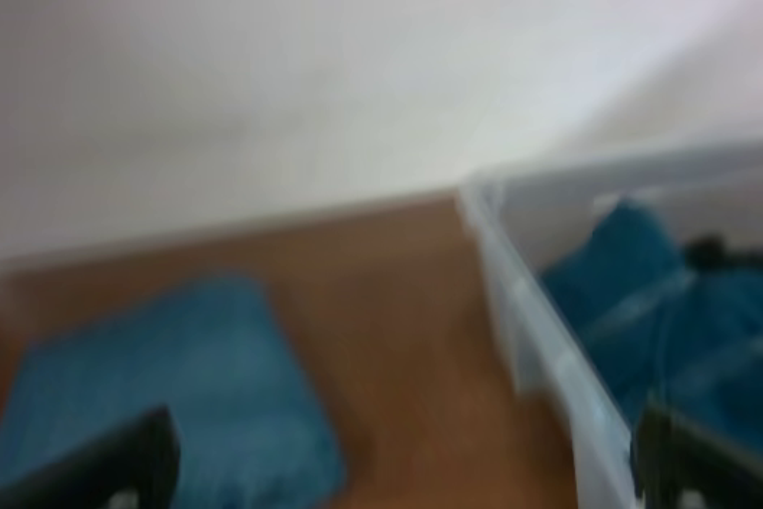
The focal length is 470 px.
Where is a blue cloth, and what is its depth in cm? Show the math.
Location: (191, 353)
Edges: (9, 398), (315, 398)
Size in the image = 315 - 9 = 306 px
Real size ≈ 21.3 cm
Distance = focal length × real size / size in the image = 470 × 21.3 / 306 = 32.7 cm
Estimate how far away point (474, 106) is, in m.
0.589
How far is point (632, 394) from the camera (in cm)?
24.9
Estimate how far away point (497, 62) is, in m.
0.564
